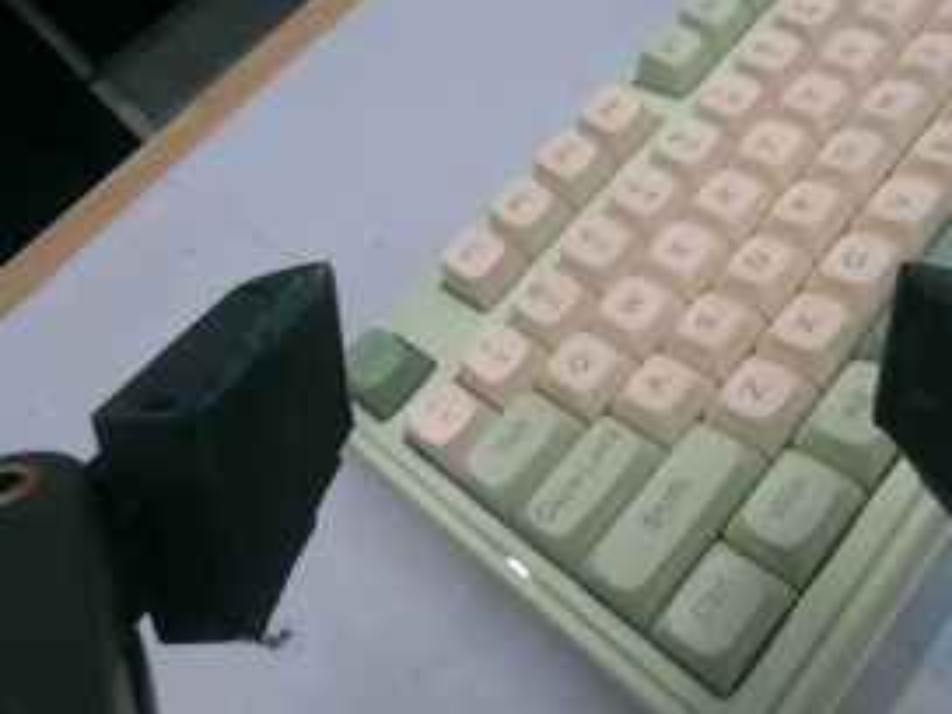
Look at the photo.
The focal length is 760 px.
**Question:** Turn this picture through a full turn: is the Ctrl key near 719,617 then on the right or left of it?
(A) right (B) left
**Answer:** (A)

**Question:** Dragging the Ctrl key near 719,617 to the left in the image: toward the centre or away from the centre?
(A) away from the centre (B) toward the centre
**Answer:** (B)

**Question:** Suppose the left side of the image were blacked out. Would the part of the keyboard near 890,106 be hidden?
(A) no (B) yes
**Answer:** (A)

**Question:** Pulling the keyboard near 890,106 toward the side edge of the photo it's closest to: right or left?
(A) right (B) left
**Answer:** (A)

